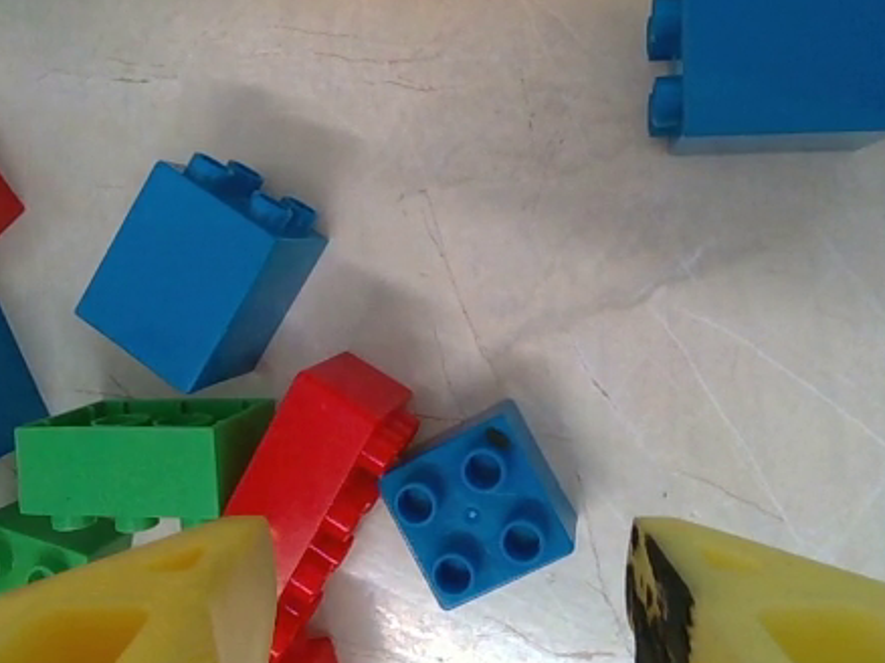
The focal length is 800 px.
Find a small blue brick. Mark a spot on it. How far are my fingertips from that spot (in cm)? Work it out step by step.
Where the fingertips would meet: at (449, 558), depth ≈ 9.3 cm
Small blue brick: at (477, 506), depth ≈ 16.4 cm
Forward = object depth - fingertip depth = 16.4 - 9.3 = 7.1 cm
Right of the fingertips ≈ 0.7 cm
Down from the fingertips ≈ 1.6 cm
Distance = √(forward² + right² + down²) = √(7.1² + 0.7² + 1.6²) = 7.3 cm
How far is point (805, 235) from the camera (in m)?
0.17
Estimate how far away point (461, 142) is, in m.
0.18
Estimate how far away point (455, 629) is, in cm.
18.6
